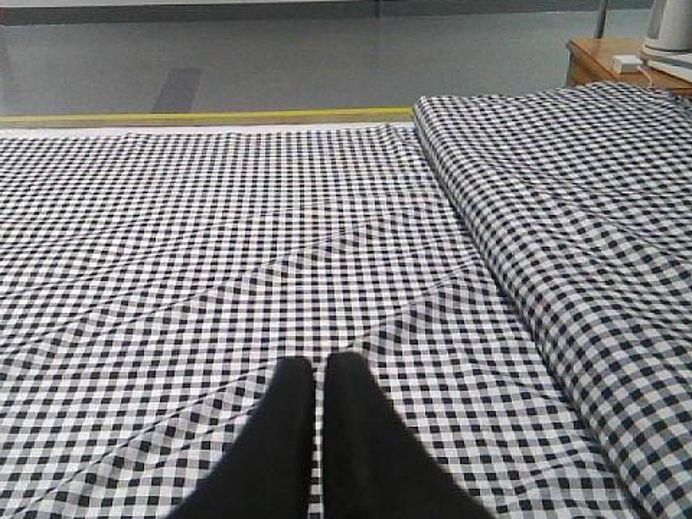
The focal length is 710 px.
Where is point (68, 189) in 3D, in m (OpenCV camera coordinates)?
(-0.495, -0.125, 1.255)

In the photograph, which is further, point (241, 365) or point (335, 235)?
point (335, 235)

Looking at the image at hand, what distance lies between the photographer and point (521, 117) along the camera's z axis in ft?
4.357

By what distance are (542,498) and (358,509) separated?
0.645 metres

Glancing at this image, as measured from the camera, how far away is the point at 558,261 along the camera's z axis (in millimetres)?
882

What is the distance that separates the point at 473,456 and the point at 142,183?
0.820m

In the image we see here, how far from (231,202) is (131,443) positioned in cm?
56.8

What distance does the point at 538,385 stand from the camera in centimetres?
80.0

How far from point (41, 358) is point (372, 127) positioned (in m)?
0.880

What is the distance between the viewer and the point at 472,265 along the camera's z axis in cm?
100.3

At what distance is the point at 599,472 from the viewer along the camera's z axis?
2.259 feet

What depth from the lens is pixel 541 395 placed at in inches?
30.91

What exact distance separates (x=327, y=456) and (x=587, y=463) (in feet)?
2.169

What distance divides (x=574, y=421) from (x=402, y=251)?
1.245 feet

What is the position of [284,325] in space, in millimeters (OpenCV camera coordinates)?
(-77, 83, 902)

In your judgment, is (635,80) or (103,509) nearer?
(103,509)

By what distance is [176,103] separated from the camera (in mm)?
3363

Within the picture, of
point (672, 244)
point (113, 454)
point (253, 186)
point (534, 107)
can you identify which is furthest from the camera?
point (534, 107)

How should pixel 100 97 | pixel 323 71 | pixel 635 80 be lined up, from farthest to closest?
pixel 323 71 > pixel 100 97 > pixel 635 80

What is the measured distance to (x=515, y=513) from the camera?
2.143 ft

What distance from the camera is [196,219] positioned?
3.770 feet

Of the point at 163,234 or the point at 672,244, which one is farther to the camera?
the point at 163,234

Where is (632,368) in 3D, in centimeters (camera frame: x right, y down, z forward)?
(27.2, 10.3, 69.9)
